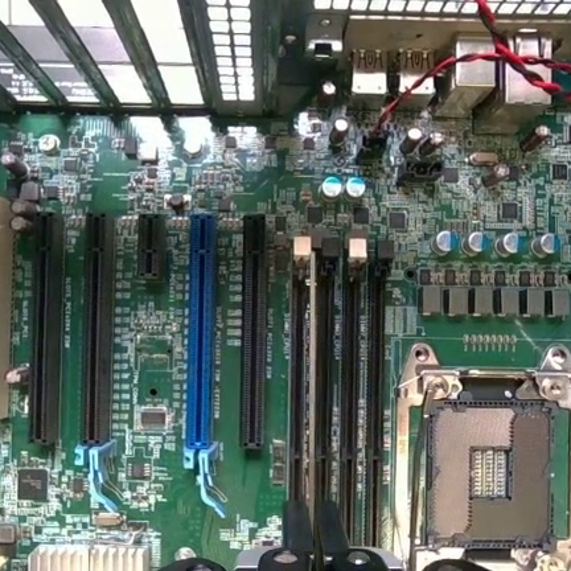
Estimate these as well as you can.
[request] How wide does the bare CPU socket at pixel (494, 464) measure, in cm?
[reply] 4.9 cm
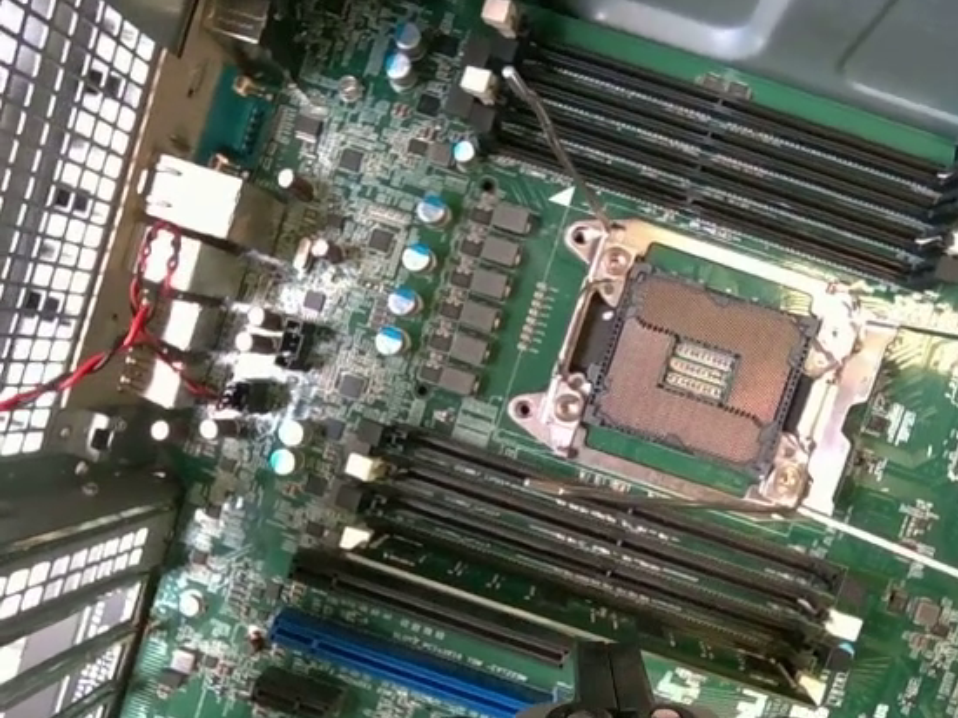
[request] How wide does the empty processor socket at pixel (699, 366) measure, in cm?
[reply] 5.7 cm
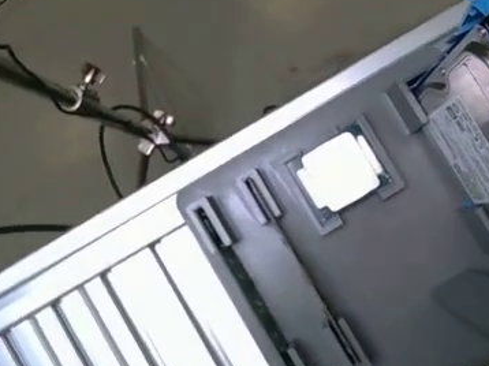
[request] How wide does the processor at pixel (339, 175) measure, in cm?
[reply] 4.5 cm
